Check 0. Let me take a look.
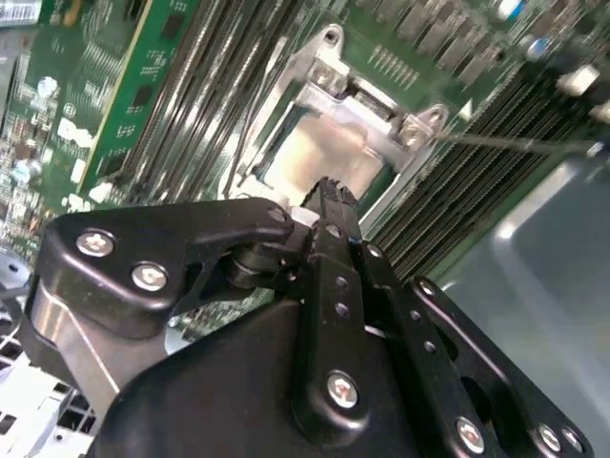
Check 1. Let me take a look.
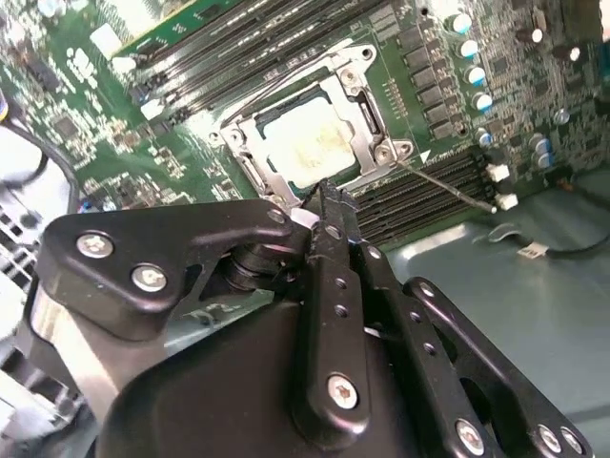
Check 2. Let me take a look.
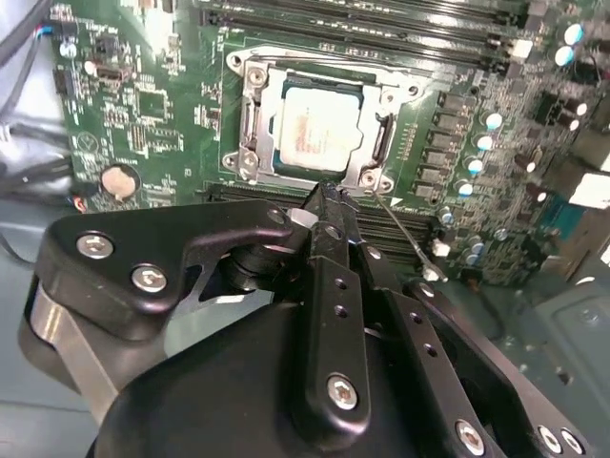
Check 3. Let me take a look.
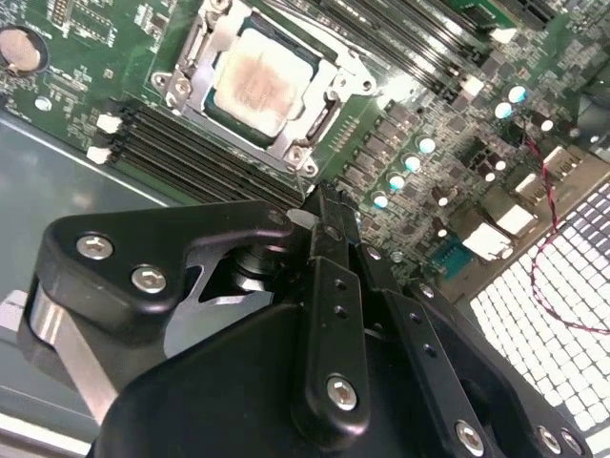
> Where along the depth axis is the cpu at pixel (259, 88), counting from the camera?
about 0.193 m
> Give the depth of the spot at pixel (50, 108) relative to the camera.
about 0.209 m
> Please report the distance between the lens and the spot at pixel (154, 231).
about 0.081 m
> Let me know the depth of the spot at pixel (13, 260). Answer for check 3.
about 0.292 m
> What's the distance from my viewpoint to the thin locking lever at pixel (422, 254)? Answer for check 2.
about 0.240 m
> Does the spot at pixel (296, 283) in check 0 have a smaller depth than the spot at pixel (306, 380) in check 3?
nope
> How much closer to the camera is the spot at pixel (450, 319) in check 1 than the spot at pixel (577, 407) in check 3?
0.040 m
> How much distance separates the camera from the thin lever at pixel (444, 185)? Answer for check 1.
about 0.225 m
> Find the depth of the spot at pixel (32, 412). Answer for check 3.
about 0.257 m
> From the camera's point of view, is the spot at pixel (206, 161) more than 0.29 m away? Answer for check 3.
nope
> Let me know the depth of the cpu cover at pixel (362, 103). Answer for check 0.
about 0.159 m
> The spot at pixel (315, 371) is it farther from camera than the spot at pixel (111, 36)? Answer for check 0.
nope
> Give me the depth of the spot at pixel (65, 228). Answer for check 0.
about 0.069 m
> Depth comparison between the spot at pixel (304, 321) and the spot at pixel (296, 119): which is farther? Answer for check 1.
the spot at pixel (296, 119)
